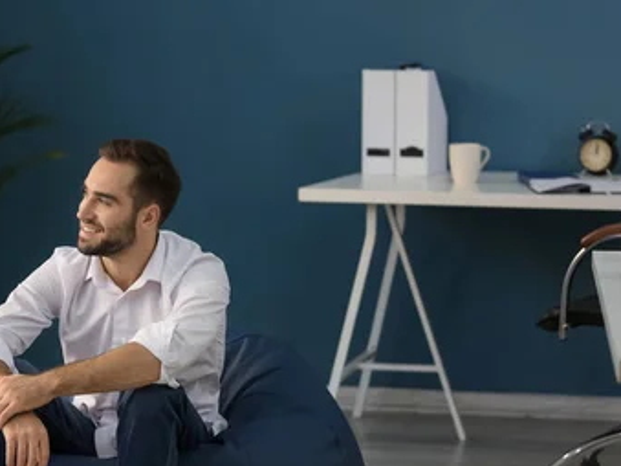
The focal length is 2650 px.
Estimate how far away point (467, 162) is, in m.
7.49
